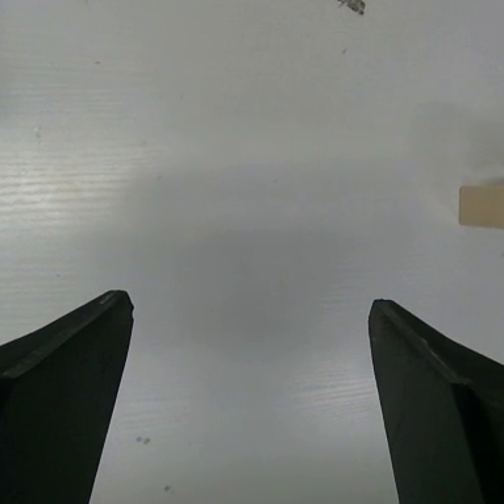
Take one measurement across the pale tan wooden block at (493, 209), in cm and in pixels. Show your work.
Real size ~ 2.9 cm
Opposite edges: (493, 184), (493, 226)
Apparent size = 226 - 184 = 42 px
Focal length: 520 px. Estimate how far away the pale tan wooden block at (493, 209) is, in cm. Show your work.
Distance from the camera = focal length * real size / apparent size = 520 * 2.9 / 42 = 35.9 cm
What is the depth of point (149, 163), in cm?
33.8
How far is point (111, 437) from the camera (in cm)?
34.9
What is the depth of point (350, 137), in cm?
37.1
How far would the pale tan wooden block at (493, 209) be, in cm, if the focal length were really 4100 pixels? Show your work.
Distance from the camera = focal length * real size / apparent size = 4100 * 2.9 / 42 = 283.1 cm
